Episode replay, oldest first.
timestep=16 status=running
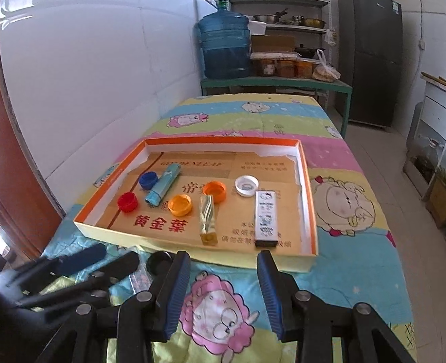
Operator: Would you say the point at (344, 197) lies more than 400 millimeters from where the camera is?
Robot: nope
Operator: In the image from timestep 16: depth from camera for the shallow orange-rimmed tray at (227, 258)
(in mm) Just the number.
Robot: 193
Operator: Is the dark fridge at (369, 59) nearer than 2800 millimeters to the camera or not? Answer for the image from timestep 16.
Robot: yep
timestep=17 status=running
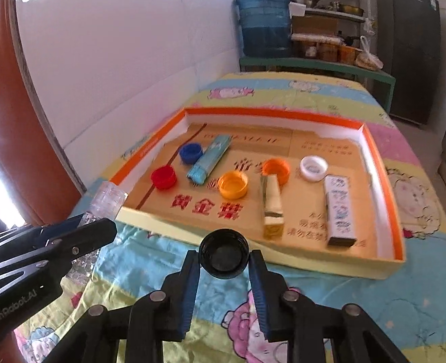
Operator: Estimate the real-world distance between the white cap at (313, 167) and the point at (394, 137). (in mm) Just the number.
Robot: 244
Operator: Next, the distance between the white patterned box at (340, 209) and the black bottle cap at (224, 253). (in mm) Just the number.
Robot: 120
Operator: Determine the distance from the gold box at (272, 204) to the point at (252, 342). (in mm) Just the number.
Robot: 116
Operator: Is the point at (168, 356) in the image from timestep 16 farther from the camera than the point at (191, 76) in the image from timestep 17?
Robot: nope
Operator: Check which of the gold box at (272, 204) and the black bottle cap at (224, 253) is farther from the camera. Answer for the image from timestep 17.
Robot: gold box
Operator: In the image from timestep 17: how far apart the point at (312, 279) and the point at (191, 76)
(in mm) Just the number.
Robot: 566
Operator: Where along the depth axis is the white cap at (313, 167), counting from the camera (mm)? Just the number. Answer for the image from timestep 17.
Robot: 218
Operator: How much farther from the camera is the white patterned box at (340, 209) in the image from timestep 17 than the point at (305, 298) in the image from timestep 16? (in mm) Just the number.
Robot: 102
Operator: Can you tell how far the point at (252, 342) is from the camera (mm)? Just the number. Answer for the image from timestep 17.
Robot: 112
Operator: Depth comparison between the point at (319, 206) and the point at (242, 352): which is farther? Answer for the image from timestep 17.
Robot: point at (319, 206)
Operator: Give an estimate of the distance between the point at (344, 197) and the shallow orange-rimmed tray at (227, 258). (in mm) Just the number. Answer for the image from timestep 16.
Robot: 198
